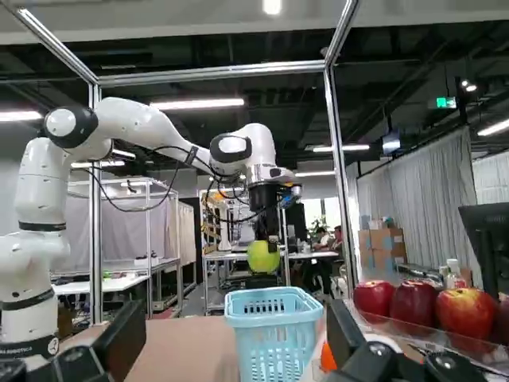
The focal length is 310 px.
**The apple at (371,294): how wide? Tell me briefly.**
2.6 in

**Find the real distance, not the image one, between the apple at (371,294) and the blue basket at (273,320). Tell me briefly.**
Estimated: 8.5 in.

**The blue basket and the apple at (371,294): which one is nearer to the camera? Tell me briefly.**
The closer one is the apple.

